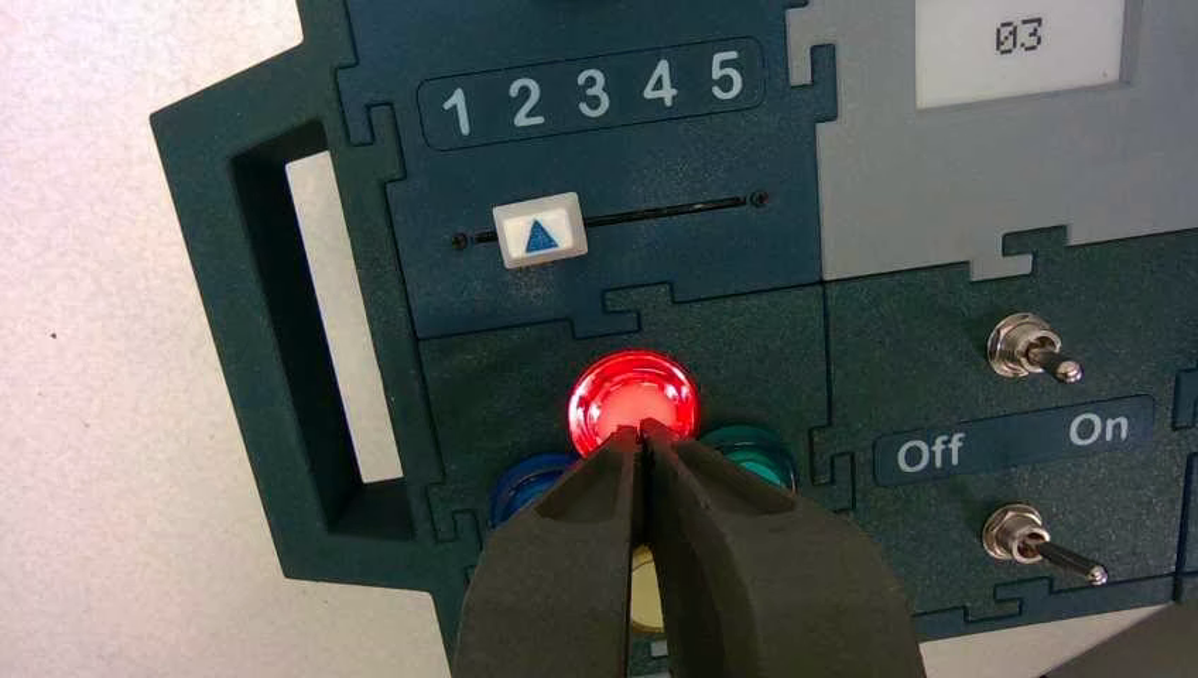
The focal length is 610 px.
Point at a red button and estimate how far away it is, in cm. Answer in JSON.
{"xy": [635, 396], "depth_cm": 14.9}
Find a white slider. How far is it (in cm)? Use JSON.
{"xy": [540, 230], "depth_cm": 12.8}
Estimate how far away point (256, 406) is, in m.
0.151
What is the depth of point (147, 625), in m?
0.260
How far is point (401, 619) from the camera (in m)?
0.266
